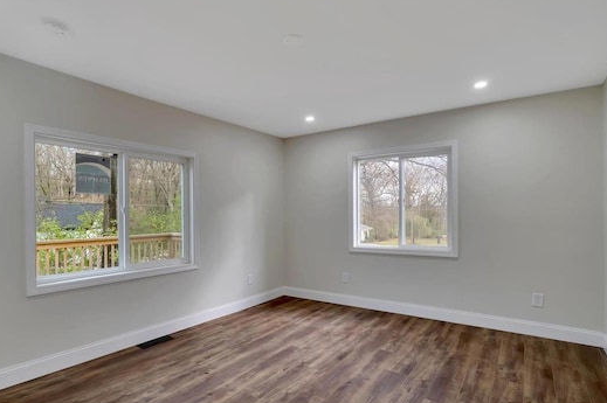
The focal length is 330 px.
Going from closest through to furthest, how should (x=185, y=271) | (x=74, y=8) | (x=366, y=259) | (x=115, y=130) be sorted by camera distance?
(x=74, y=8) < (x=115, y=130) < (x=185, y=271) < (x=366, y=259)

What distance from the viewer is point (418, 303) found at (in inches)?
160

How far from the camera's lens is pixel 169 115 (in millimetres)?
3563

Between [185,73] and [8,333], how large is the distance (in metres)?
2.42

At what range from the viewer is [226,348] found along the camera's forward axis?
10.0 feet

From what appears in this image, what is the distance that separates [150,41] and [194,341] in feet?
8.76

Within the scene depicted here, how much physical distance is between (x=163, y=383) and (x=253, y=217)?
252 centimetres

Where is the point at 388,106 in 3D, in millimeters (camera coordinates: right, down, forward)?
(940, -1048, 3810)

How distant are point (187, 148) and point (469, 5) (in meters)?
2.90

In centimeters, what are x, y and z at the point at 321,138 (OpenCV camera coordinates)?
(24, -91, 489)

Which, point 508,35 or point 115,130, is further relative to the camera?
point 115,130

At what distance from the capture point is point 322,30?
223 cm

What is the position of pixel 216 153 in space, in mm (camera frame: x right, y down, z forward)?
(-1085, -590, 4115)

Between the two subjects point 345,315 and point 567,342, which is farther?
point 345,315

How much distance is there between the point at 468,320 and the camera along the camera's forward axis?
375 centimetres

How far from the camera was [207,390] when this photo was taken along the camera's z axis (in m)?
2.32

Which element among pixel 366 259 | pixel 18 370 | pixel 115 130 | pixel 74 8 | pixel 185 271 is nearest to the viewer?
pixel 74 8

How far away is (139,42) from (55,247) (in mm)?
1855

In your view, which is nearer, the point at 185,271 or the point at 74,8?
the point at 74,8

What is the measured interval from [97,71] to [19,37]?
569mm

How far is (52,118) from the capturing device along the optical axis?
265 cm

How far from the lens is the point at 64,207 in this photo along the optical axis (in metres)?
2.79

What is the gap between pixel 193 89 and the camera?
3.13 metres
